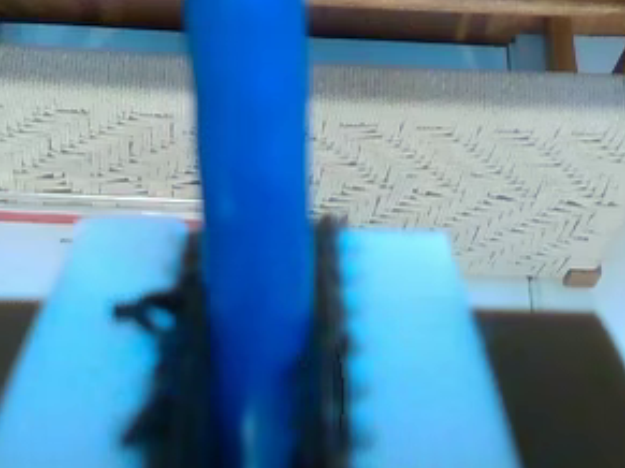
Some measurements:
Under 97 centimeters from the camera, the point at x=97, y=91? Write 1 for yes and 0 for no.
0
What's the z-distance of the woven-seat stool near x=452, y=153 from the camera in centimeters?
153 centimeters
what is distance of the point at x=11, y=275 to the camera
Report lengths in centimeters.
149 centimeters
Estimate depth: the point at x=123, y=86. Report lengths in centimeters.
134 centimeters
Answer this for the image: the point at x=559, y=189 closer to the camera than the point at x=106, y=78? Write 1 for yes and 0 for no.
0
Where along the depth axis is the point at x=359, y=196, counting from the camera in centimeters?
160 centimeters
